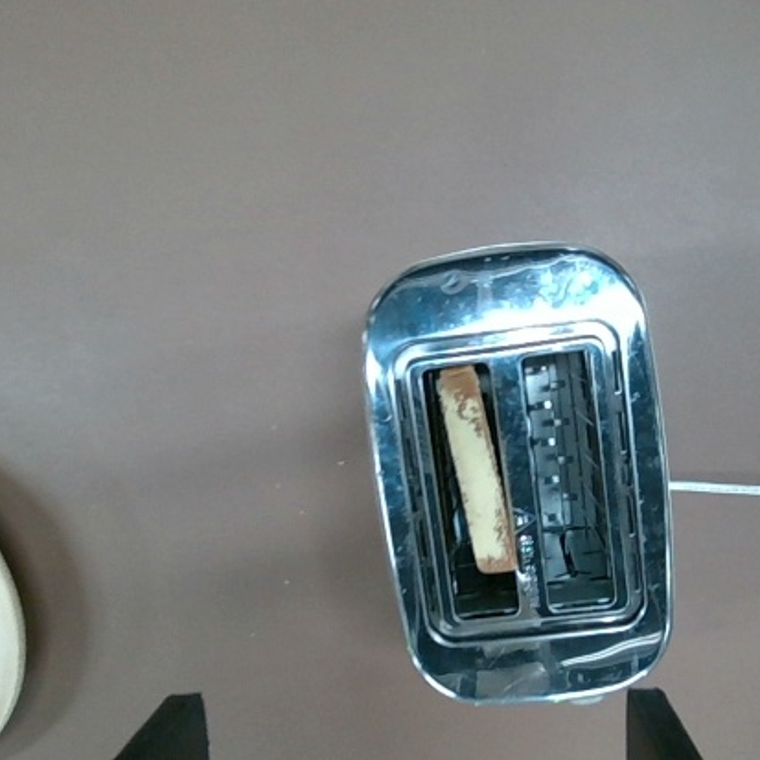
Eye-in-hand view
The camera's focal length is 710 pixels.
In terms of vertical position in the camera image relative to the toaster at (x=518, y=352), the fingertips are further down.
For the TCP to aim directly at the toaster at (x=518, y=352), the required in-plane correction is 0.040 meters to the right and 0.083 meters up.
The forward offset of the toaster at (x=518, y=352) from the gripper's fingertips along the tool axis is 0.211 meters.
